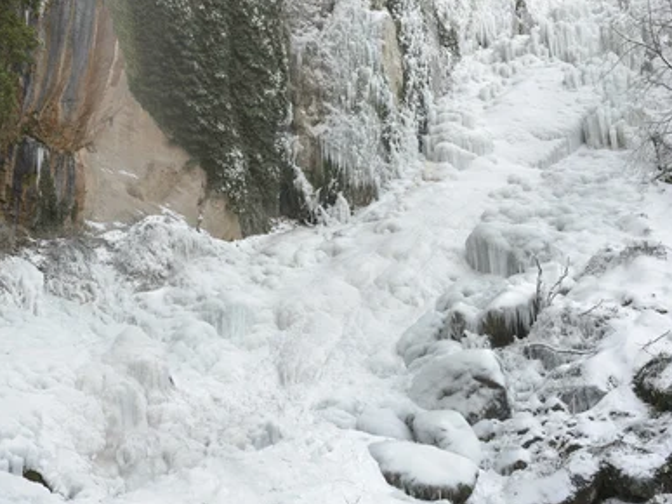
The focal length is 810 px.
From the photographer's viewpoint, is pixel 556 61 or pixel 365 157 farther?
pixel 556 61

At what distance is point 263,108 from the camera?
1500 centimetres

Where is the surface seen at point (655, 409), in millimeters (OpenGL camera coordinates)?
(3843, -1894, -9913)

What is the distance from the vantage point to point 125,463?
8702 mm

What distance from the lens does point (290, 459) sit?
8.92 metres

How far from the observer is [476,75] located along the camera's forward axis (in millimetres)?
22376

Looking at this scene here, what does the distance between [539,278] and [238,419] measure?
496 centimetres

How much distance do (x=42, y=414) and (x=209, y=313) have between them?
380 cm

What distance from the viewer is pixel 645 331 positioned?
11.1 m

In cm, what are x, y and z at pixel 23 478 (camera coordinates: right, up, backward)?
(-301, -218, -769)

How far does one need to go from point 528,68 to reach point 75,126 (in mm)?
14184

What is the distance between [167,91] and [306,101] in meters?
3.29

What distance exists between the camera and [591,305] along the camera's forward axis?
39.0 feet

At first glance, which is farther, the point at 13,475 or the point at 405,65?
the point at 405,65

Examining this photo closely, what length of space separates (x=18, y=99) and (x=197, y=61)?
12.0ft

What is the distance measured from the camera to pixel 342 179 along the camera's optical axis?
16.3m

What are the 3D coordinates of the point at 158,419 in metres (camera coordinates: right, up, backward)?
(-2.05, -1.94, -9.30)

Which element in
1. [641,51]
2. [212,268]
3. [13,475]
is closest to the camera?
[13,475]

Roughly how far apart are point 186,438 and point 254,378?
6.34ft

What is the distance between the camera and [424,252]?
569 inches

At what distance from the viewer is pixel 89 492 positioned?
8.02 meters

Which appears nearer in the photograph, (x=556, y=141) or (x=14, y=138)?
(x=14, y=138)

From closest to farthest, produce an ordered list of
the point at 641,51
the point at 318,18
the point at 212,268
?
the point at 212,268 → the point at 318,18 → the point at 641,51
